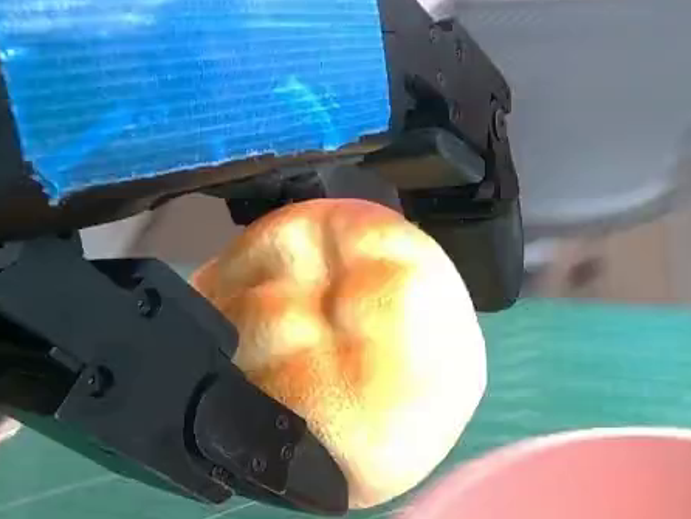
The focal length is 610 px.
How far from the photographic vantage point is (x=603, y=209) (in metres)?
0.849

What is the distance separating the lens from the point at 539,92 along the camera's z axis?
747mm

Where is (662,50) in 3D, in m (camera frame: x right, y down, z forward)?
(0.384, -0.254, 0.710)

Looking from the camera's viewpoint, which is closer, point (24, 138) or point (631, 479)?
point (24, 138)

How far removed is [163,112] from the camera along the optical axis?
6.5cm

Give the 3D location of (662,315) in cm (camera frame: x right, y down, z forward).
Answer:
(19.9, 3.5, 37.0)

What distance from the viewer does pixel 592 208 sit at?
33.42 inches

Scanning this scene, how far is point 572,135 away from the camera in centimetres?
78.2

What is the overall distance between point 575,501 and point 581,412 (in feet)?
0.464

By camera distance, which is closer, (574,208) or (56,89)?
(56,89)

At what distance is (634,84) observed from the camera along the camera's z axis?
2.424 ft

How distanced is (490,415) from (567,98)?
1.833 feet

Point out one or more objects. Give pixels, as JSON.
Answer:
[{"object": "round bread roll", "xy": [349, 341]}]

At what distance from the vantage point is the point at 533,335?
1.206 feet

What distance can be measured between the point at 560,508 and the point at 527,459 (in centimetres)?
2.6

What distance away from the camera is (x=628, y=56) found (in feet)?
2.352

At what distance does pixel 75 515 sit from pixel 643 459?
0.815 feet

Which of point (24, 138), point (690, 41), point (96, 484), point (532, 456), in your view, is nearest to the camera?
point (24, 138)
